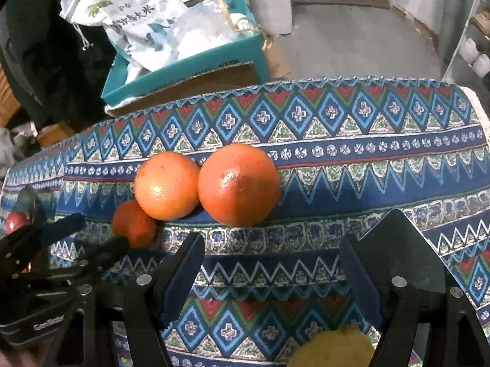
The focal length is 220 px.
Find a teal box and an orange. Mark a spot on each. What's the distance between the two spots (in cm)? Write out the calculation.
Teal box: pixel (247, 49), depth ≈ 34.9 cm
Orange: pixel (239, 179), depth ≈ 15.7 cm
Offset in the image plane ≈ 24.0 cm
Depth offset = 34.9 - 15.7 = 19.2 cm
Total distance = √(offset in the image plane² + depth offset²) = √(24.0² + 19.2²) = 30.7 cm
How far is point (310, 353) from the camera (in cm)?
11.3
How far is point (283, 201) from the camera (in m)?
0.202
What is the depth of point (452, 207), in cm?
16.6
